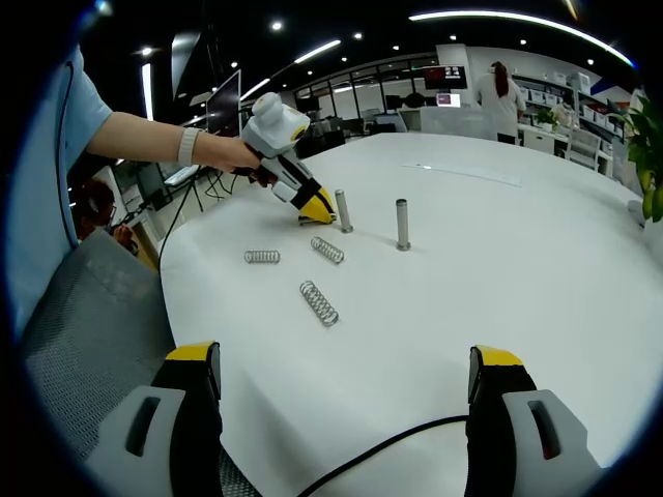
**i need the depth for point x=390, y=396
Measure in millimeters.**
approximately 122 millimeters

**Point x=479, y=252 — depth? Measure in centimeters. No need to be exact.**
approximately 21 centimeters

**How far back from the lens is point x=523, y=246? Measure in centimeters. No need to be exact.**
approximately 20 centimeters

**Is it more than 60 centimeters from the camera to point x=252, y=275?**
nope

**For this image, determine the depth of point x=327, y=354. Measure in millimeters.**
approximately 157 millimeters

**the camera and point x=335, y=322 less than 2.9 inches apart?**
nope

